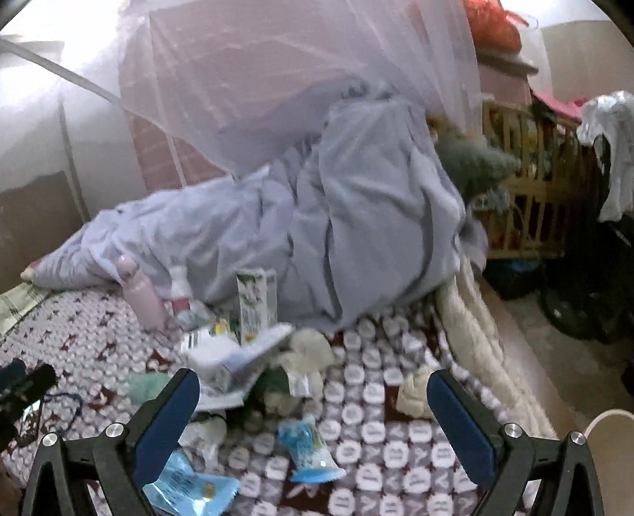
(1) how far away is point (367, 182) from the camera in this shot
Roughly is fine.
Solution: Maybe 34 centimetres.
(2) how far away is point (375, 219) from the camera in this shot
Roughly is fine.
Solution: Maybe 33 centimetres.
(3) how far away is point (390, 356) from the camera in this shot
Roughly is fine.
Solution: Maybe 32 centimetres.
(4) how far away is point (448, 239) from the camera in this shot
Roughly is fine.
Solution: Maybe 31 centimetres.
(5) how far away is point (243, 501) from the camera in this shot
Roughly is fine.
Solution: Maybe 18 centimetres.
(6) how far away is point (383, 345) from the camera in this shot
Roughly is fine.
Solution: Maybe 34 centimetres.
